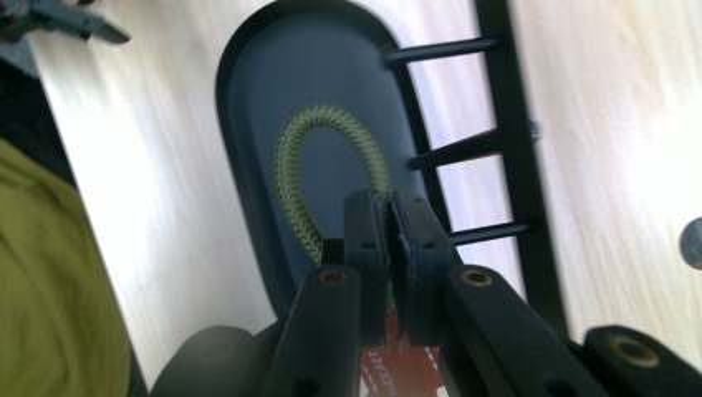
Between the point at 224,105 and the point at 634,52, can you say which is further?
the point at 634,52

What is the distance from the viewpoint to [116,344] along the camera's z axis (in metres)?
0.359

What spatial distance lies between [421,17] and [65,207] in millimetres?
382

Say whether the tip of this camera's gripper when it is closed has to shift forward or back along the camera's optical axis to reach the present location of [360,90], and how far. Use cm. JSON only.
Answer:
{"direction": "forward", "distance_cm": 19.2}

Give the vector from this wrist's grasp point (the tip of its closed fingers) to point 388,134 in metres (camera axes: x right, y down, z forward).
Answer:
(0.023, -0.060, 0.194)

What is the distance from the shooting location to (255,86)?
299 millimetres

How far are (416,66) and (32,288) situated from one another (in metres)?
0.394

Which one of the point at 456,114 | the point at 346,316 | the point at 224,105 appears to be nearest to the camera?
the point at 346,316

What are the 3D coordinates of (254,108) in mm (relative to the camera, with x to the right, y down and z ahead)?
(-80, -75, 300)

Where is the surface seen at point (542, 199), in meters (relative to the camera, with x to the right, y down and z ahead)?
(0.064, 0.000, 0.119)

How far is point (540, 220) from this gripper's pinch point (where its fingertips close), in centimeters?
5.7

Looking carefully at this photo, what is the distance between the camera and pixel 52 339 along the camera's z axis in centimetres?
33.0

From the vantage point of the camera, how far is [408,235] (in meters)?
0.085

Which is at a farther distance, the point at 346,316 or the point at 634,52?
the point at 634,52

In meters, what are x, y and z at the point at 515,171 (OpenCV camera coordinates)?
(0.059, -0.010, 0.127)

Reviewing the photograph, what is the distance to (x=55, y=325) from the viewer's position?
1.077 feet

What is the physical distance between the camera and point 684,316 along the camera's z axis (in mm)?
330

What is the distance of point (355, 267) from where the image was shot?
7.7cm

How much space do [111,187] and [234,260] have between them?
0.385 feet

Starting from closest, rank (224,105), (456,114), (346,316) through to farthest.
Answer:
(346,316)
(224,105)
(456,114)

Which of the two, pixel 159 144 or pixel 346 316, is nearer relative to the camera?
pixel 346 316

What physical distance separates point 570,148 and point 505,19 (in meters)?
0.247

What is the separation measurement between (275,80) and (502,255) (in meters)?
0.249

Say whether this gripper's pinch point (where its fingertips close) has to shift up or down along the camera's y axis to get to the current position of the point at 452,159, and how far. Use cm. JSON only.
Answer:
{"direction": "up", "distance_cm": 2.9}

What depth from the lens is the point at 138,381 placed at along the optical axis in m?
0.376

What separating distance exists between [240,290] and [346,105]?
0.596 ft

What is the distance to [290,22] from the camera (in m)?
0.294
